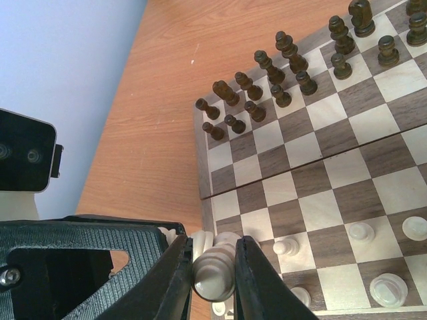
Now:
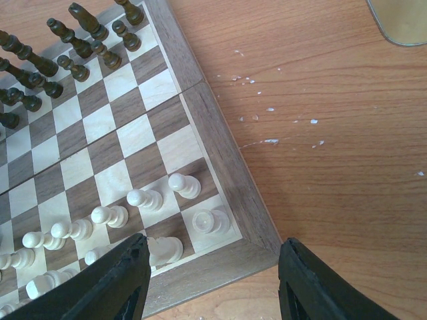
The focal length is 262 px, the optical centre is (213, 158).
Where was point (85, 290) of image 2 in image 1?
on the gripper
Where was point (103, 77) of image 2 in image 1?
[373, 75]
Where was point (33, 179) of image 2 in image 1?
[289, 173]
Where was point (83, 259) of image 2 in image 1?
[363, 263]
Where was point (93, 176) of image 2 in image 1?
[371, 179]
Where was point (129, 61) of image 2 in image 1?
[412, 58]
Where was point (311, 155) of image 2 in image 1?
out of view
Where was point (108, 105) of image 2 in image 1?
[384, 105]
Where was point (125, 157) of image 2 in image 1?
[417, 163]
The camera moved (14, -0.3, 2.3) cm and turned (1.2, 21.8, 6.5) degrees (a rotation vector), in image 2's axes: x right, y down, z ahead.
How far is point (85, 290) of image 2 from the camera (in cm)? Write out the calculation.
Match in image 1: it moves with the camera, so can't triangulate
Estimated depth ≈ 5.5 cm
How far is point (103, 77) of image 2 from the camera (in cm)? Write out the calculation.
Match in image 1: (373, 75)
Lens distortion: small
With the camera's turn undone = (373, 75) rotated by (-1.2, -21.8, -6.5) degrees = (249, 81)
Shift in x = 249 - 103 = 146 px
Pixels from centre = 249 - 213 = 36 px
Depth = (focal length * move right - pixels from centre * move ahead) / shift = (262 * 14 - 36 * 2.3) / 146 = (3668 - 82.8) / 146 = 3585.2 / 146 = 24.6 cm
